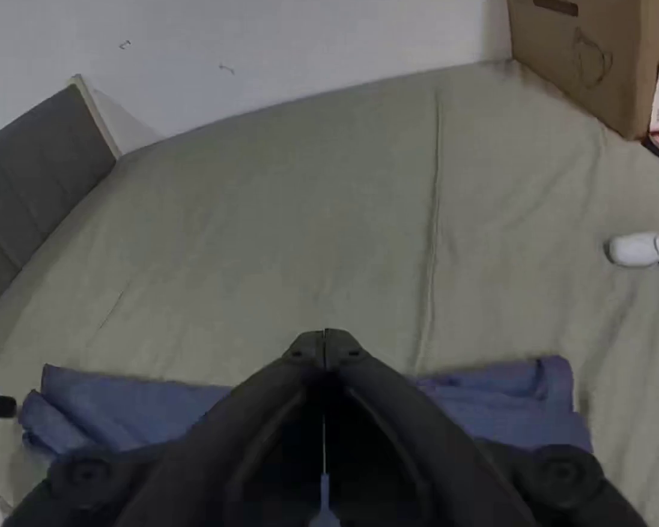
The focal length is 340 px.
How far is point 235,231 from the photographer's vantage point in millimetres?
560

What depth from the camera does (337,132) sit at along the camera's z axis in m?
0.73

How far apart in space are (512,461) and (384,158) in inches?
23.39

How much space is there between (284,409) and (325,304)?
331 mm

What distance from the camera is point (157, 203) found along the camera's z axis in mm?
730

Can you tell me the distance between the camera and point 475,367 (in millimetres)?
304

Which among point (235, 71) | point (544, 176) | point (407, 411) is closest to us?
point (407, 411)

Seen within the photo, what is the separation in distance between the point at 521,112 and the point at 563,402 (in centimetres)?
59.9

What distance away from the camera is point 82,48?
2.800 feet

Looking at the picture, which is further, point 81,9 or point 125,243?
point 81,9

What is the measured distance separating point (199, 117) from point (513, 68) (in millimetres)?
1052

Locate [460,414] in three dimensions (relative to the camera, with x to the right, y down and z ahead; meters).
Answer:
(0.106, 0.128, 0.256)

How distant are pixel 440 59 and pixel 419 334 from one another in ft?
3.04

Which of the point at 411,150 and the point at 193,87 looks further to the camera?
the point at 193,87

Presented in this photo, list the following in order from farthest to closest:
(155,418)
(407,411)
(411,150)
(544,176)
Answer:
(411,150) > (544,176) > (155,418) > (407,411)

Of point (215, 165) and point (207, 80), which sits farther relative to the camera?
point (207, 80)

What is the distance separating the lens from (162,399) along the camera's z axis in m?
0.36

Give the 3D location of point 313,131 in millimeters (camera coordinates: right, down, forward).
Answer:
(-37, -317, 777)

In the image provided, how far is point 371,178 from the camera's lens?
0.57m

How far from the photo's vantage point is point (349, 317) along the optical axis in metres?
0.39

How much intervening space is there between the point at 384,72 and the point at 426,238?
755 mm

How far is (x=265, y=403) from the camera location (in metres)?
0.08

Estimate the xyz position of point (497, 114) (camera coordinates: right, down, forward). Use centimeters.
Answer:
(35.6, -29.5, 61.0)
